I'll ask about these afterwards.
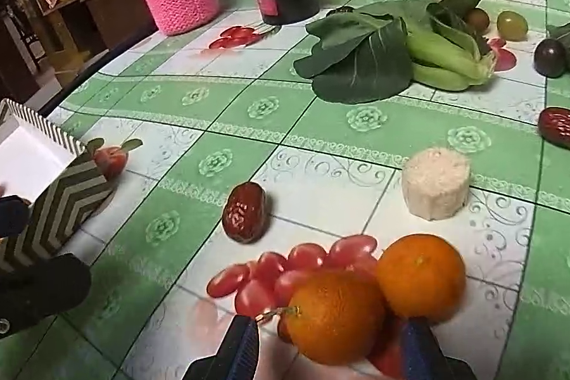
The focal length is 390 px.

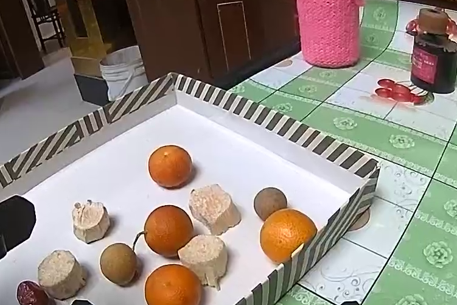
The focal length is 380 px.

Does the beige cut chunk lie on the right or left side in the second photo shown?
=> left
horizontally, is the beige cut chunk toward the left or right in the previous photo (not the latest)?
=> right
